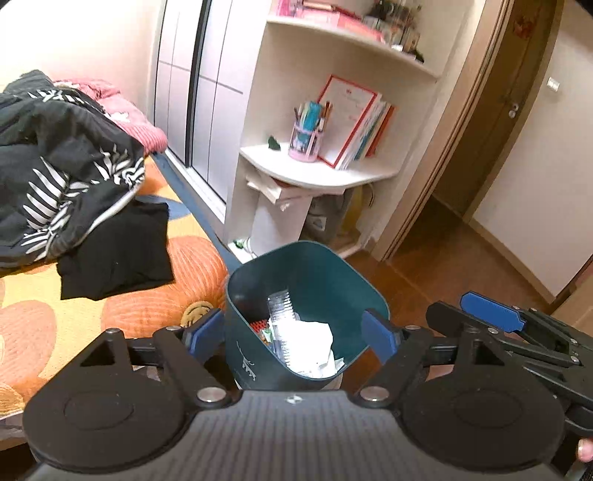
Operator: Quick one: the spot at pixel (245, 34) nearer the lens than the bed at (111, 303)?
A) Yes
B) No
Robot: B
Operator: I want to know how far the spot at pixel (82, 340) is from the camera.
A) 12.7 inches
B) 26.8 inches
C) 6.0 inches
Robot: A
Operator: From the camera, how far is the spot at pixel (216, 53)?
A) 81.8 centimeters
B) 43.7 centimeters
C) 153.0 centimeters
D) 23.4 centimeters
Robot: A
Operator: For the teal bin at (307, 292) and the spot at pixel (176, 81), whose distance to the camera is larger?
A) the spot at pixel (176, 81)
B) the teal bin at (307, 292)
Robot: A
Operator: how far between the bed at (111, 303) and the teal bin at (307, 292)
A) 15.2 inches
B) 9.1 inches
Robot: A
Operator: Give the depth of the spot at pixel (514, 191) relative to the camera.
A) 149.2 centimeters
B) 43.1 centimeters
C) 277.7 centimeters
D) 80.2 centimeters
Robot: A
